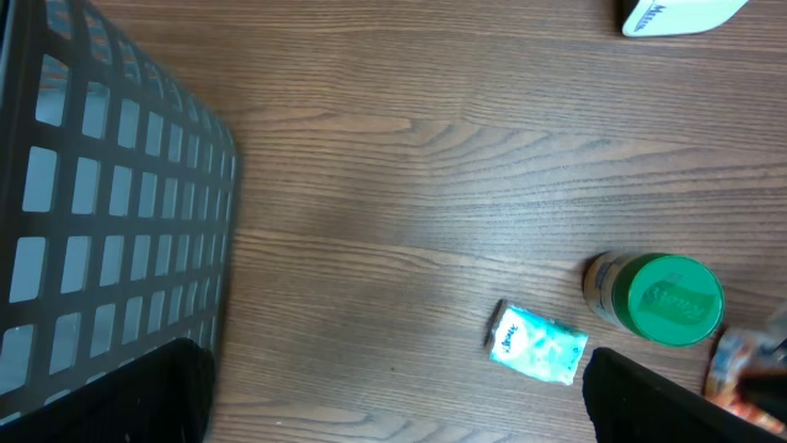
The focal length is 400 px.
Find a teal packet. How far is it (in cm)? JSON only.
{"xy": [534, 345], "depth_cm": 34.3}
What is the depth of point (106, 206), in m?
0.20
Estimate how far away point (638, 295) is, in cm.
28.4
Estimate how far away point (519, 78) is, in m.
0.38
